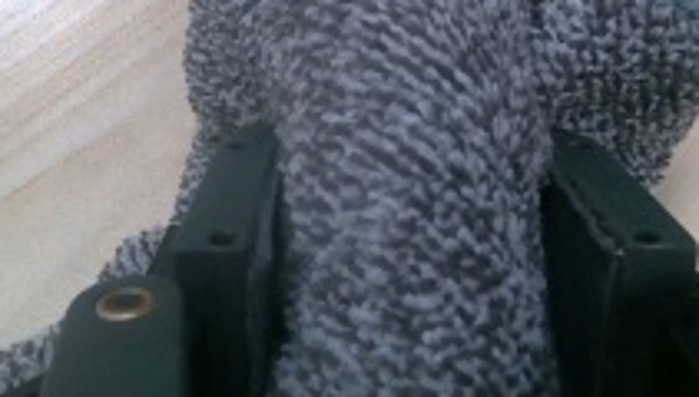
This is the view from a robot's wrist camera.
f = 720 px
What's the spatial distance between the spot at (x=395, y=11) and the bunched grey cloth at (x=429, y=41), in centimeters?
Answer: 0.5 cm
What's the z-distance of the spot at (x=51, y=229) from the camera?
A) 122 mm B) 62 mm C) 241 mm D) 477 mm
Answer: A)
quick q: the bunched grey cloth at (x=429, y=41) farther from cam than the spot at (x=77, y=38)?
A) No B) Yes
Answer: A)
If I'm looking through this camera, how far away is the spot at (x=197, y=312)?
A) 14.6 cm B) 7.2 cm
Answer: B)
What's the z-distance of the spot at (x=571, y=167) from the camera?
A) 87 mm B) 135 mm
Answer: A)
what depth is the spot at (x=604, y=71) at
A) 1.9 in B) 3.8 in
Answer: B)
